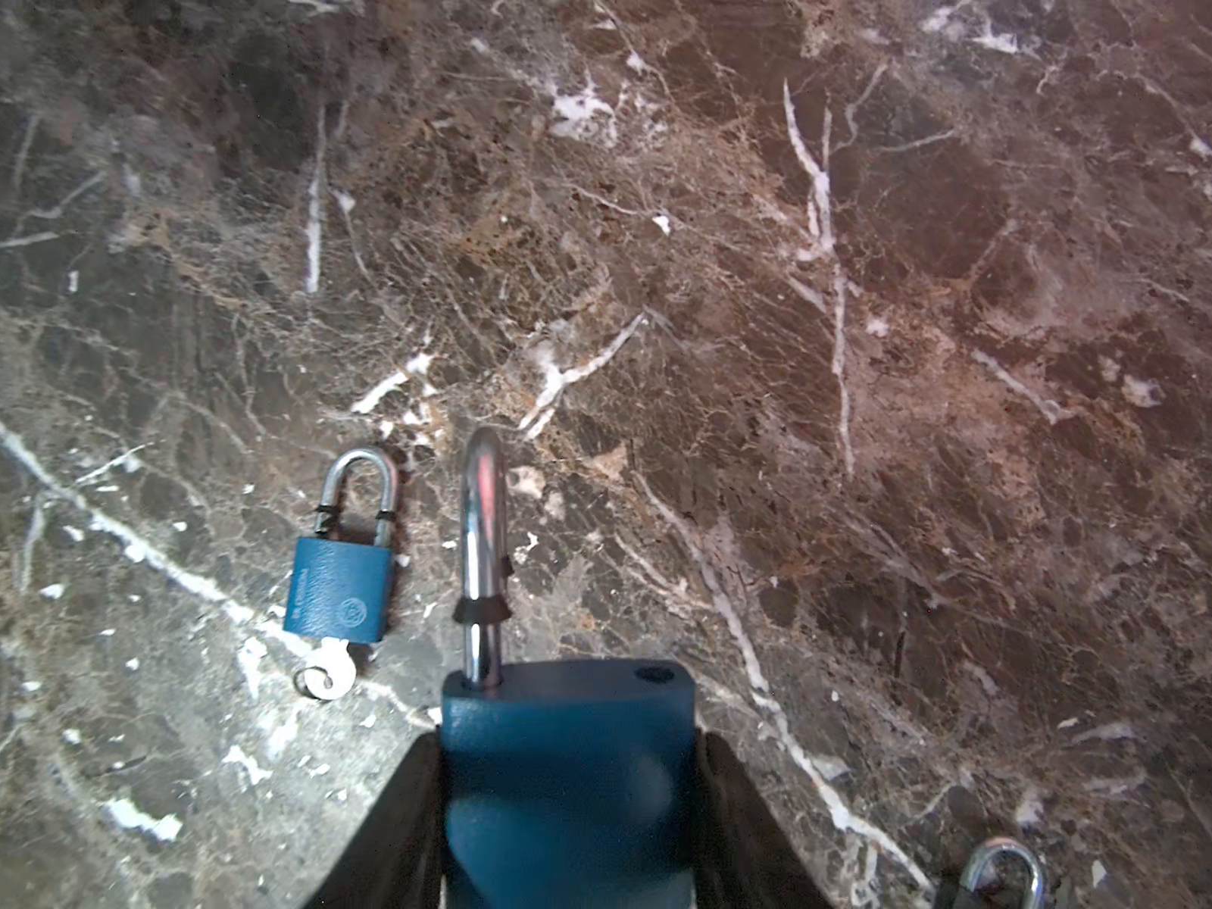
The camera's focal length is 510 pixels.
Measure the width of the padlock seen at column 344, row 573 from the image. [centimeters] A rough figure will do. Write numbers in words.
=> three centimetres
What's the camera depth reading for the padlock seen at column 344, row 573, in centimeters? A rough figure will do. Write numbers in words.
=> nineteen centimetres
